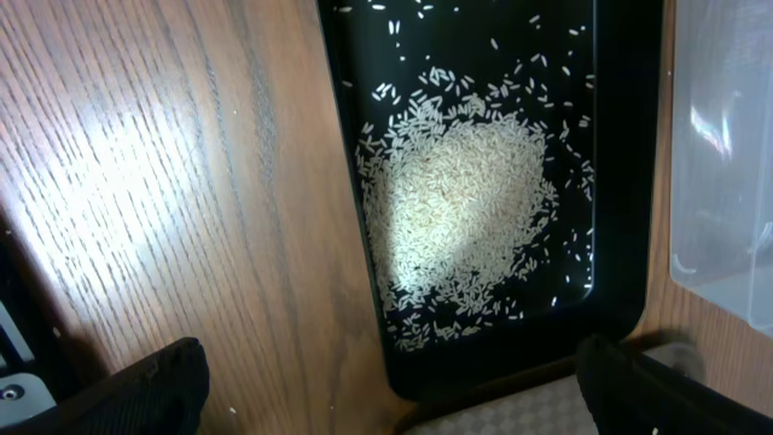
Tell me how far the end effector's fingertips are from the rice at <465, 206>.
About 17.9 centimetres

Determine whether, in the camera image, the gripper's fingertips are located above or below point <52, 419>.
Above

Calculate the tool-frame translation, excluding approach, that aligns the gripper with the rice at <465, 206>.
Right: 5.1 centimetres, down: 3.5 centimetres

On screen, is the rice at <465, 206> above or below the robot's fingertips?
Above

